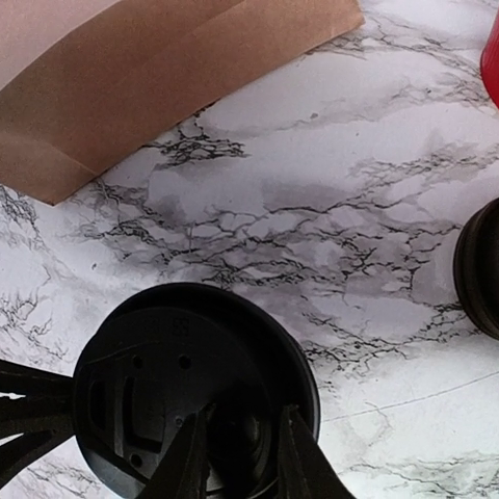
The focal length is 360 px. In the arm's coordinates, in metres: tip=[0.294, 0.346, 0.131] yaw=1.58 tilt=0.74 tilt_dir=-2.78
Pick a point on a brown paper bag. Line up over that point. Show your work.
Brown paper bag: at (67, 83)
Going straight down, the gripper lands at: (241, 428)
Gap right in the picture ≈ -0.117 m
Gap up in the picture ≈ 0.172 m
Picture right, in the arm's axes = (cos(yaw), sin(yaw)) = (cos(1.58), sin(1.58)) = (-0.009, 1.000)
Picture up, in the arm's axes = (-sin(yaw), cos(yaw)) = (-1.000, -0.009)
Move = gap right · picture right + gap up · picture up = -0.117 · (-0.009, 1.000) + 0.172 · (-1.000, -0.009) = (-0.171, -0.119) m
Goal = tip + move = (0.294, 0.346) + (-0.171, -0.119) = (0.123, 0.227) m
Length of the move = √((-0.171)² + (-0.119)²) = 0.208 m
Lined up to begin with (within 0.02 m)? 0.208 ≥ 0.02, so no
